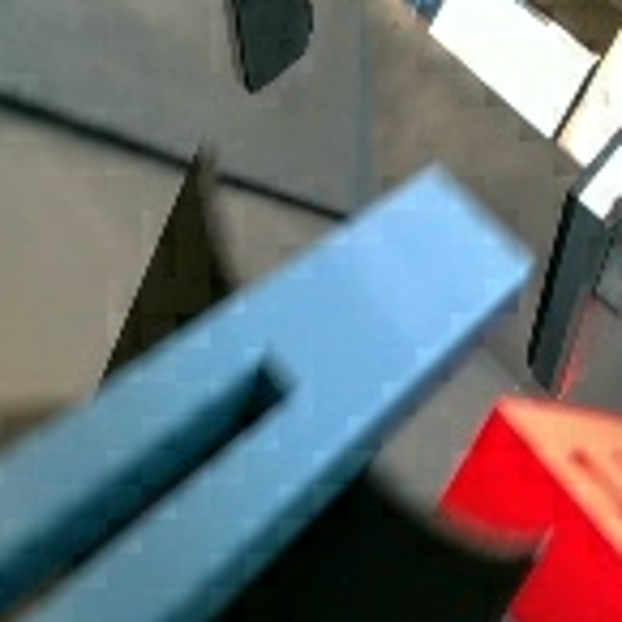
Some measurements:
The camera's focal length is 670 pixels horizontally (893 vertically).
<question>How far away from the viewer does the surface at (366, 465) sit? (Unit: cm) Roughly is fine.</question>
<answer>16cm</answer>
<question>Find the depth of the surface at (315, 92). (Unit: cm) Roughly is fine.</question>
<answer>57cm</answer>
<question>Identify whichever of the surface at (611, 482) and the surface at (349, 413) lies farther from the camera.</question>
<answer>the surface at (611, 482)</answer>
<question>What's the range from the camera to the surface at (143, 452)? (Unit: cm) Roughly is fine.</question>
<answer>13cm</answer>
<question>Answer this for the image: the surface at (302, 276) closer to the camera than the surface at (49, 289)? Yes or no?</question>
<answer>yes</answer>
